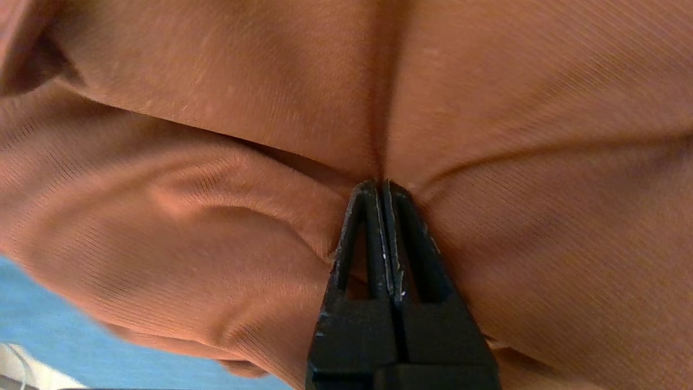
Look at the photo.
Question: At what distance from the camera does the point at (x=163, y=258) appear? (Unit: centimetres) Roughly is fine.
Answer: 12 centimetres.

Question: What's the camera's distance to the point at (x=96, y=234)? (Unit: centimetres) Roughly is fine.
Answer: 13 centimetres.

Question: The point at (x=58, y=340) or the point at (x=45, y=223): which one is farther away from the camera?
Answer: The point at (x=58, y=340).

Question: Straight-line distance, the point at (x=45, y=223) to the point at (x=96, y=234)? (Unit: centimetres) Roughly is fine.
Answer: 2 centimetres.

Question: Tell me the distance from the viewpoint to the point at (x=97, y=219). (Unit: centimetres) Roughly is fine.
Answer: 13 centimetres.

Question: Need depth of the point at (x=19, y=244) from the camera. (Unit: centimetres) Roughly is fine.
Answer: 13 centimetres.

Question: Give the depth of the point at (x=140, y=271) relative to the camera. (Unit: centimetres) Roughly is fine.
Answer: 12 centimetres.

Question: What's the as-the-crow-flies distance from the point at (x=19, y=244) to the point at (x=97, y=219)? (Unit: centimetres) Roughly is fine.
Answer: 3 centimetres.

